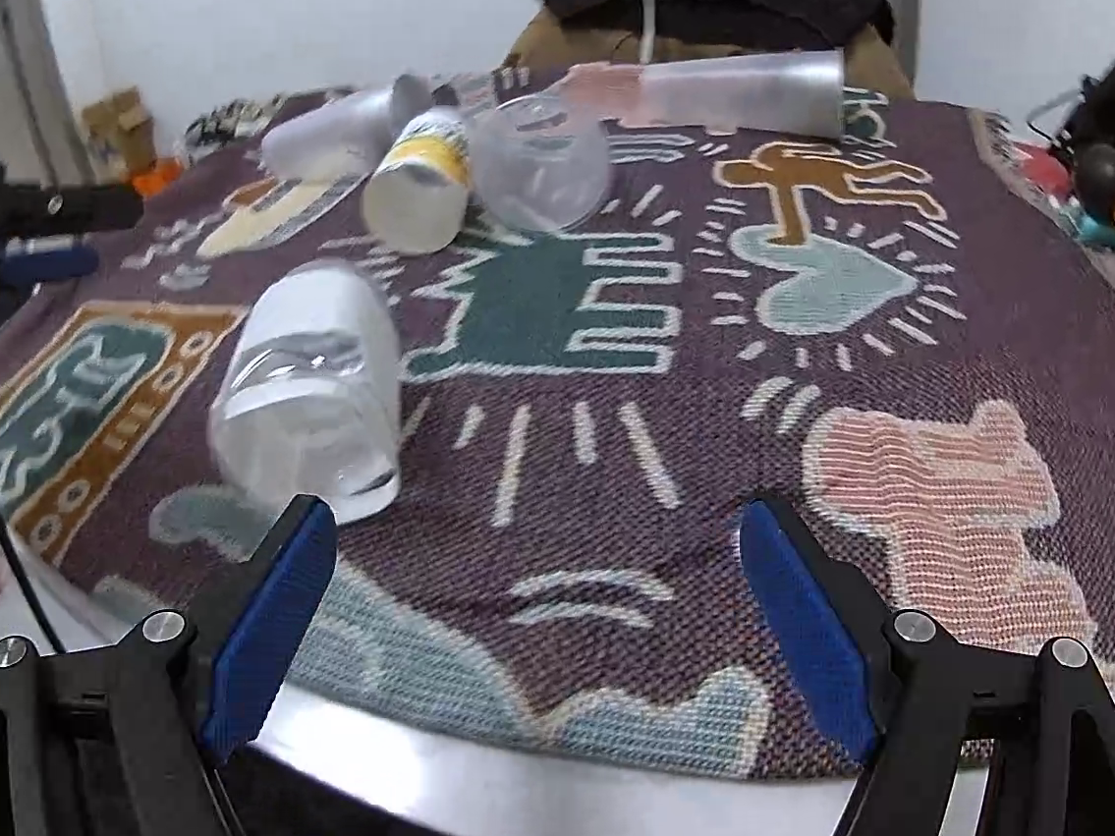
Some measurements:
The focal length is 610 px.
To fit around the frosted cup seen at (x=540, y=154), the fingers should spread 83 mm.
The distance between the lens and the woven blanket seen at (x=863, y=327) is 269 mm.
